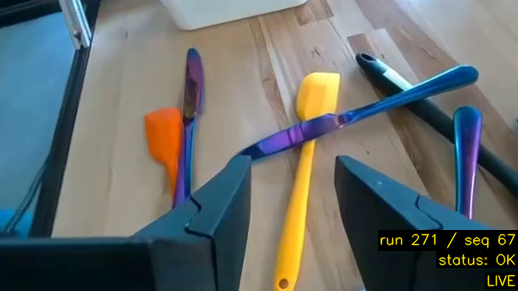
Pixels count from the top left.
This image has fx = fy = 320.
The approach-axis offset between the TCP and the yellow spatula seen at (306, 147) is 15.5 cm.
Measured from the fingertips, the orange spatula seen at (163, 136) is 23.6 cm away.
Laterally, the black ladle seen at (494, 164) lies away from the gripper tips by 15.8 cm right.
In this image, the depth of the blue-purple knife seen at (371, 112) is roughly 28.0 cm.
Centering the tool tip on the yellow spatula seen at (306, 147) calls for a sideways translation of 2.3 cm right.
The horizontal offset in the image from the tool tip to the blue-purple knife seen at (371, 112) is 8.0 cm right.
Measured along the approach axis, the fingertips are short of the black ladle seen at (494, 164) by 11.1 cm.
